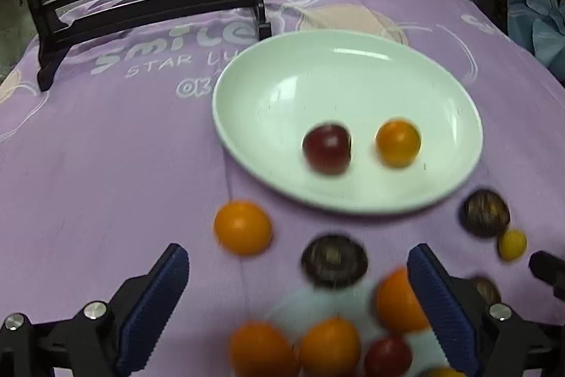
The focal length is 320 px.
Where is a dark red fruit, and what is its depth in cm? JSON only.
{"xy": [326, 146], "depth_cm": 23.0}
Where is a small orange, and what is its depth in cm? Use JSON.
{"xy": [243, 230], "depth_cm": 19.3}
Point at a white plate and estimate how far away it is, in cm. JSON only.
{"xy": [295, 81], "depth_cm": 33.3}
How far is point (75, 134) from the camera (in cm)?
27.9
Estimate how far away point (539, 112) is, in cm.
31.8
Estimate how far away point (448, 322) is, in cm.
7.5
